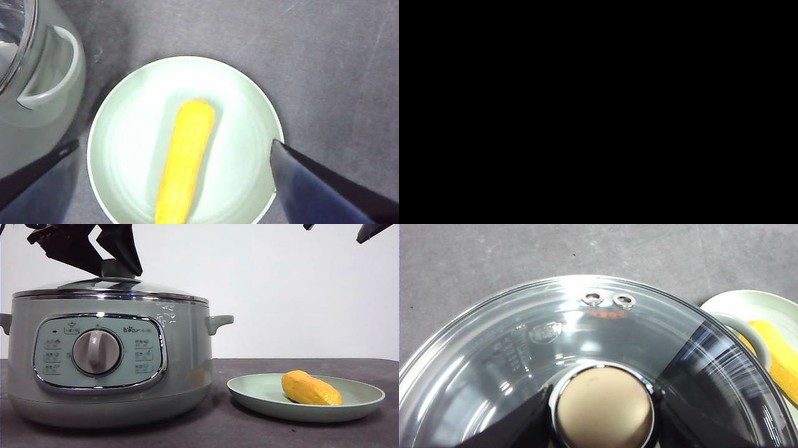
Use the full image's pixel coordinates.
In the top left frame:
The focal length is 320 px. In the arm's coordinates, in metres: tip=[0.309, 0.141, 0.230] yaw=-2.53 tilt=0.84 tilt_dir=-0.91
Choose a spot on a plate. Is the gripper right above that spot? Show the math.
Plate: at (122, 130)
Going straight down, the gripper lands at: (185, 202)
Offset right in the image ≈ -0.071 m
Offset up in the image ≈ 0.080 m
Image right, in the arm's axes = (cos(yaw), sin(yaw)) = (cos(-2.53), sin(-2.53)) = (-0.819, -0.574)
Image up, in the arm's axes = (-sin(yaw), cos(yaw)) = (0.574, -0.819)
Move = offset right · image right + offset up · image up = -0.071 · (-0.819, -0.574) + 0.080 · (0.574, -0.819) = (0.104, -0.025) m
Target = tip + move = (0.309, 0.141) + (0.104, -0.025) = (0.413, 0.116) m
Length of the move = √(0.104² + (-0.025)²) = 0.107 m
Lined up (within 0.02 m)? 0.107 ≥ 0.02, so no
